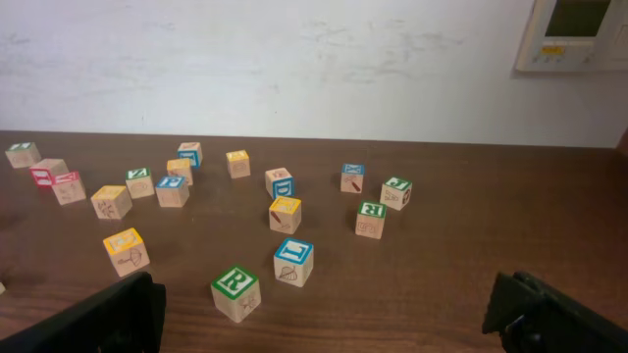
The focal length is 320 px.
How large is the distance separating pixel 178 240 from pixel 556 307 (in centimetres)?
37.0

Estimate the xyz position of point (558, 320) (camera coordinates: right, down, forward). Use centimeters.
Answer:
(5.1, 3.0, 6.5)

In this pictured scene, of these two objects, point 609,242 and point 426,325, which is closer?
point 426,325

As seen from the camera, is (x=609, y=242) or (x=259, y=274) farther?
(x=609, y=242)

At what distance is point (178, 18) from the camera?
55.1 cm

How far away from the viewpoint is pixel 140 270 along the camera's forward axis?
1.078ft

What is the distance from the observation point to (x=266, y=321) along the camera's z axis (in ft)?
0.901

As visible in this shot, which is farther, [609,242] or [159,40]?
[159,40]

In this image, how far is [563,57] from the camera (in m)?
0.577

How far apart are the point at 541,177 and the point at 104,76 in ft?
2.641

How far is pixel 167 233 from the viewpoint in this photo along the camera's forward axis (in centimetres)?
38.0

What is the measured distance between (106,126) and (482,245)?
0.712 metres

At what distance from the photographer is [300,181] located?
0.495 m

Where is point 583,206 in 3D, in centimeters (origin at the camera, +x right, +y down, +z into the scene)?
(38.9, 4.4, 45.1)

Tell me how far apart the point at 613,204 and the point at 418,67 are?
0.365 m

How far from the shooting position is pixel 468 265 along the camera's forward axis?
34.2 centimetres

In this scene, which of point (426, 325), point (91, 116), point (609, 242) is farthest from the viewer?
point (91, 116)

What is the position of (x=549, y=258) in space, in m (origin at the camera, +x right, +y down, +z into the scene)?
(0.267, 0.093, 0.354)

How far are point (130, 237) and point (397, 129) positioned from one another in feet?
1.673

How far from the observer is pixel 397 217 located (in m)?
0.417

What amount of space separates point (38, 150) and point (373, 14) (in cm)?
65.3

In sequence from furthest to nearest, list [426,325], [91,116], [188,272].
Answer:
[91,116] → [188,272] → [426,325]

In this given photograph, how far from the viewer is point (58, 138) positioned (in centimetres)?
62.8
